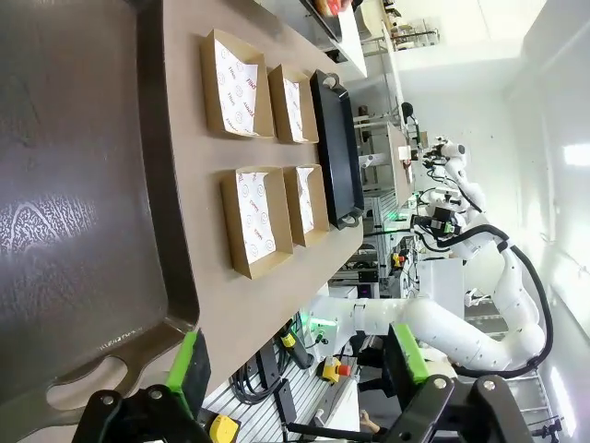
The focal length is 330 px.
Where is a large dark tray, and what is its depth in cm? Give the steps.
Location: (341, 138)
Edges: (327, 75), (347, 225)
Size in the image = sqrt((347 - 327)^2 + (225 - 75)^2) = 151 px
Physical size ≈ 41.5 cm
Depth = focal length * physical size / size in the image = 330 * 41.5 / 151 = 90.7 cm
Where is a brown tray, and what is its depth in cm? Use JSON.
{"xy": [97, 285], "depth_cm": 25.1}
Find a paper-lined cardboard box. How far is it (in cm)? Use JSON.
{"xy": [249, 265], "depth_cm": 46.9}
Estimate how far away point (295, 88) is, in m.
0.664
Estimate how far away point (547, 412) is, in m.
2.745
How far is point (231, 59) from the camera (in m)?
0.453
